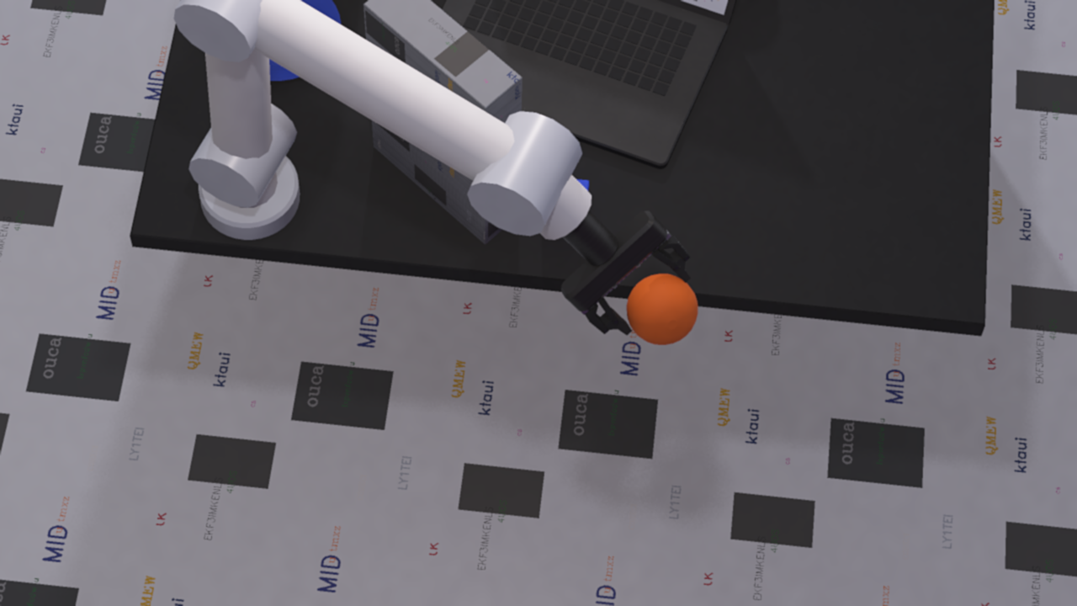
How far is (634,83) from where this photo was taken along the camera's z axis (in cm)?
306.5

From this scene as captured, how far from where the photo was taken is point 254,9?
2.592 m

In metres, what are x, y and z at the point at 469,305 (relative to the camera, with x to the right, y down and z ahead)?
(-0.103, 0.004, 3.768)

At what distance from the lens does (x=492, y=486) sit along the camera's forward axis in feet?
11.904

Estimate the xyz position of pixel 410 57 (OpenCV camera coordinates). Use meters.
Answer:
(-0.140, -0.267, 2.775)

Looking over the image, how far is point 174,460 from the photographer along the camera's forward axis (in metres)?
3.638

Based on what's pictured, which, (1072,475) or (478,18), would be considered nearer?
(478,18)

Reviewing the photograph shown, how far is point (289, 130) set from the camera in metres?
2.896

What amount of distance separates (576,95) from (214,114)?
0.482 metres

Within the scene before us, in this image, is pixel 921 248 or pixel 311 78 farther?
pixel 921 248

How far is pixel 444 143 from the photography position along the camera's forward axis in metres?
2.622

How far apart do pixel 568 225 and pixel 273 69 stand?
0.573 meters

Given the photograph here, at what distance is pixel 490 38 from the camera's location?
3.094 m

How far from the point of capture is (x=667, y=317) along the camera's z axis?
2.742 m

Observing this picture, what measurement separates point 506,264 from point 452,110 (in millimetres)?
373

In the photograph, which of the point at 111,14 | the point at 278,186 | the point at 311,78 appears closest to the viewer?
the point at 311,78

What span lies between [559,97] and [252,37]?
0.560m

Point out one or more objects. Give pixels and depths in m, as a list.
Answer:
- laptop (606,63): 3.080 m
